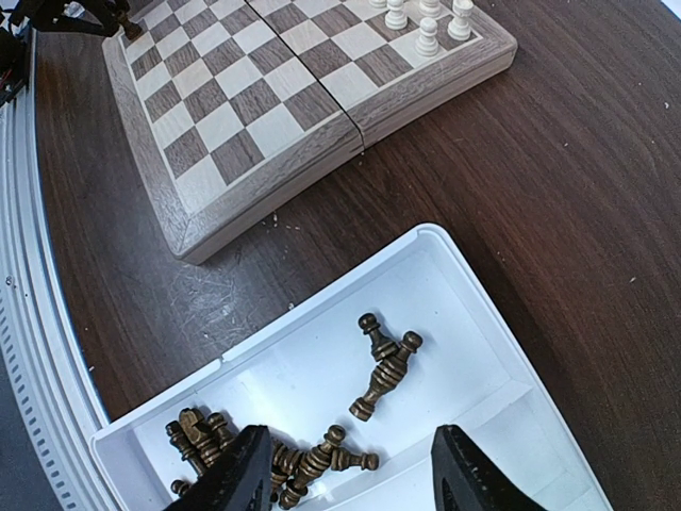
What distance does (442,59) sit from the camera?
0.712ft

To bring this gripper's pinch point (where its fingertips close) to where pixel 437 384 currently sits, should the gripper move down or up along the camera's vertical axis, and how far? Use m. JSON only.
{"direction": "down", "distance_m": 0.023}

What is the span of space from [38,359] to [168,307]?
0.17 m

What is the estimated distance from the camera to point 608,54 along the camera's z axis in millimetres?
230

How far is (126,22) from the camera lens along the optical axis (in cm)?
25.9

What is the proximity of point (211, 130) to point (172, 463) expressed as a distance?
9.36 inches

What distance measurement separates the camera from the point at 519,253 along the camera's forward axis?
0.691ft

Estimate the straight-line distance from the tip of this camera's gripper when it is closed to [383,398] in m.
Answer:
0.12

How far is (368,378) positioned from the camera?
0.20m

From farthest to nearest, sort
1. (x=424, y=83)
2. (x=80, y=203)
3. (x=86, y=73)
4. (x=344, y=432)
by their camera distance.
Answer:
1. (x=86, y=73)
2. (x=80, y=203)
3. (x=424, y=83)
4. (x=344, y=432)

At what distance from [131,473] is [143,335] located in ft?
0.34

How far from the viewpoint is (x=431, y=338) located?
20.5 centimetres

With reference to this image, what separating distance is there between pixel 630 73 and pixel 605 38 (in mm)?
42

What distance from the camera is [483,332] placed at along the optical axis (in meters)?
0.20

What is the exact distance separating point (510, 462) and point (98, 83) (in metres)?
0.50

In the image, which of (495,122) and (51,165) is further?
(51,165)

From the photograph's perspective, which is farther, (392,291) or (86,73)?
(86,73)

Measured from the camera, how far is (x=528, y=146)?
223 mm

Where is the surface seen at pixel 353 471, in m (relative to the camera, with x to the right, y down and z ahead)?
(0.005, 0.132, 0.192)

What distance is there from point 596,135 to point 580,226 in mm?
78

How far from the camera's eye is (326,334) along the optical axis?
0.21 metres

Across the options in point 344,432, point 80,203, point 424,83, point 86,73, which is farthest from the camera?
point 86,73

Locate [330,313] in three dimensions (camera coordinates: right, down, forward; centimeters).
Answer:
(-0.9, 3.6, 21.5)

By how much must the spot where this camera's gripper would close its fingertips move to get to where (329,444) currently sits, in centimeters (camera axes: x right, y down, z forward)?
(-1.1, 5.6, 9.6)

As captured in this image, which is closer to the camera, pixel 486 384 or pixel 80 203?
pixel 486 384

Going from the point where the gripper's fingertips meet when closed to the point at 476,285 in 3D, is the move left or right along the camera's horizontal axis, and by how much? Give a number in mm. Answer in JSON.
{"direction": "right", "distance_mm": 63}

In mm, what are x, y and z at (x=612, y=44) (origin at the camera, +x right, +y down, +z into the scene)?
(247, -193, 232)
